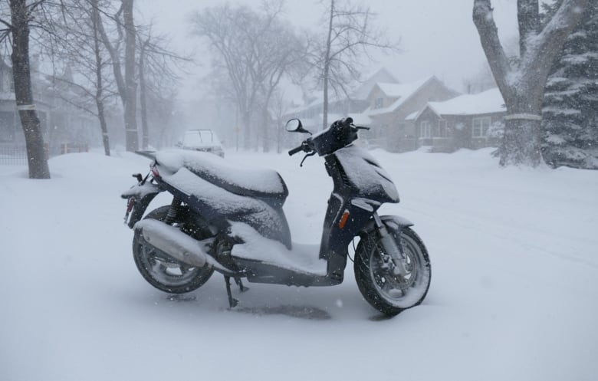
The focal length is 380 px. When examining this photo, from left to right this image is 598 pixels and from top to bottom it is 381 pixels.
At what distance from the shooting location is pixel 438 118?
33.9 m

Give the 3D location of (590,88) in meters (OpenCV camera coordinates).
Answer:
(11.04, -3.86, 14.31)

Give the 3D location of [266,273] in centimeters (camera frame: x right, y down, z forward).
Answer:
(-26, 65, 298)

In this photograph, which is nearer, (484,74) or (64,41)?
(64,41)

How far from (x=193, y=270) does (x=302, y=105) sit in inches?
2438

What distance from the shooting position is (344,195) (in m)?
3.04

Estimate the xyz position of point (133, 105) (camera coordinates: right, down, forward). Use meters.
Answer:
(-8.80, -4.53, 20.16)

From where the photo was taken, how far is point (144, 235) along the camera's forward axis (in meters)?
3.09

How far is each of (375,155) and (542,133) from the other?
1067 centimetres

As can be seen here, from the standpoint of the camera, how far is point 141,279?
3.65m

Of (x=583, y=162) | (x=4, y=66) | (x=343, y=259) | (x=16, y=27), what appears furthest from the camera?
(x=583, y=162)

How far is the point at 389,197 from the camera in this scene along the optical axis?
2.97 m

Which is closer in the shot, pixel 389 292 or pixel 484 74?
pixel 389 292

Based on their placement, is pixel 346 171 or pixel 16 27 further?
pixel 16 27

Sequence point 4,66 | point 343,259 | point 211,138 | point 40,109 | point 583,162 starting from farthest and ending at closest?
point 40,109 > point 211,138 > point 583,162 > point 4,66 > point 343,259

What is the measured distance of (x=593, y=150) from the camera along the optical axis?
14.4 m

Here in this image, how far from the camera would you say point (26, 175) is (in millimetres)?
9023

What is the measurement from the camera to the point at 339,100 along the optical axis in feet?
74.5

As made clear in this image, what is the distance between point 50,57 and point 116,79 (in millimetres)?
10531

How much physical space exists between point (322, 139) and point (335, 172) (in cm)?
30

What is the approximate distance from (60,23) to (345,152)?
31.5 ft

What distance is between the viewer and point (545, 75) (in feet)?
34.9

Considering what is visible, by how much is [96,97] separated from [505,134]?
16004mm
